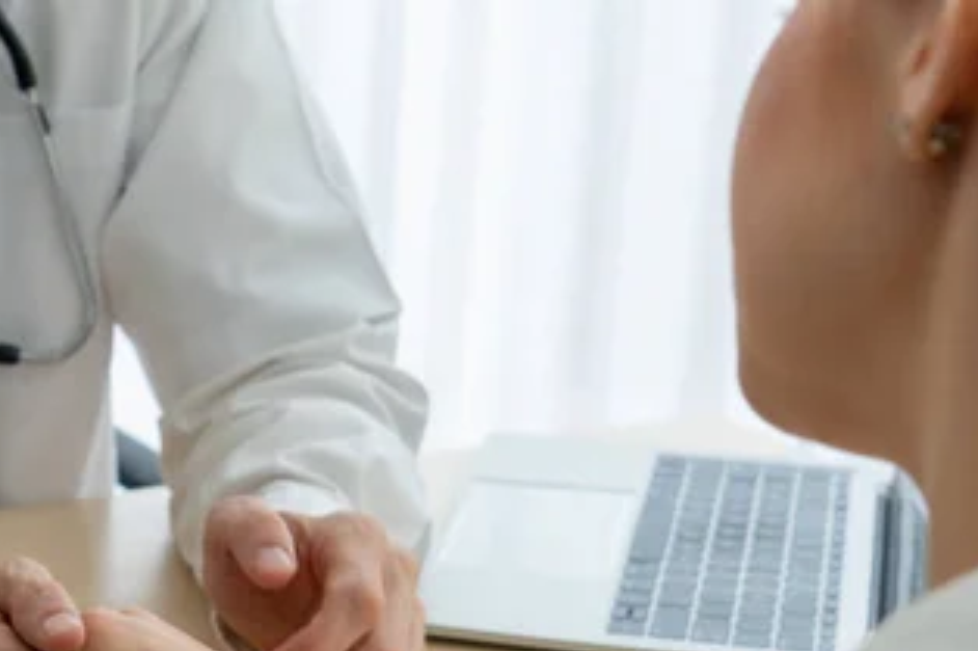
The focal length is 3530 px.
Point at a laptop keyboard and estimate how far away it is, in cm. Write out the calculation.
Pixel: (736, 555)
Opposite edges: (624, 574), (842, 537)
Apparent span = sqrt((842 - 624)^2 + (574 - 537)^2) = 221 px
Physical span ≈ 10.7 cm
Distance from the camera = focal length * physical span / apparent span = 3530 * 10.7 / 221 = 170.9 cm
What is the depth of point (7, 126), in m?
1.79
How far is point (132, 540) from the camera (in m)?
1.73
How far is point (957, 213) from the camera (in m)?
0.94
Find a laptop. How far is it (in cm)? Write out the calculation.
Pixel: (677, 555)
Opposite edges: (434, 549), (920, 562)
Apparent span = sqrt((920 - 434)^2 + (562 - 549)^2) = 486 px
Physical span ≈ 23.6 cm
Distance from the camera = focal length * physical span / apparent span = 3530 * 23.6 / 486 = 171.4 cm
